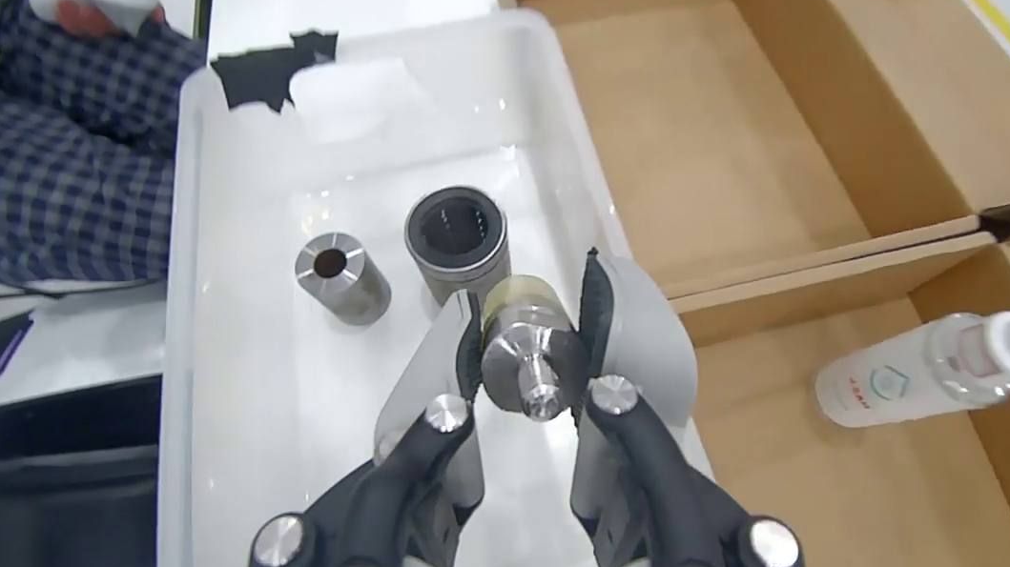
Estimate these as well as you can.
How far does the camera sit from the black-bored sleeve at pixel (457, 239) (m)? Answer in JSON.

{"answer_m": 0.264}

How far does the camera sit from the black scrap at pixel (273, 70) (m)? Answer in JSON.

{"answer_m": 0.238}

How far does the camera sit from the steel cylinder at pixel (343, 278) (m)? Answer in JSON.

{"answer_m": 0.240}

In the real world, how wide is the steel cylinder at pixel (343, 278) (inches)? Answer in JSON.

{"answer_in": 1.4}

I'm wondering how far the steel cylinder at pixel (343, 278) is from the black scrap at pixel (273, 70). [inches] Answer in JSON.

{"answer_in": 4.6}

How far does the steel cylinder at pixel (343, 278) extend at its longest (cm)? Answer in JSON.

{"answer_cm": 5.8}

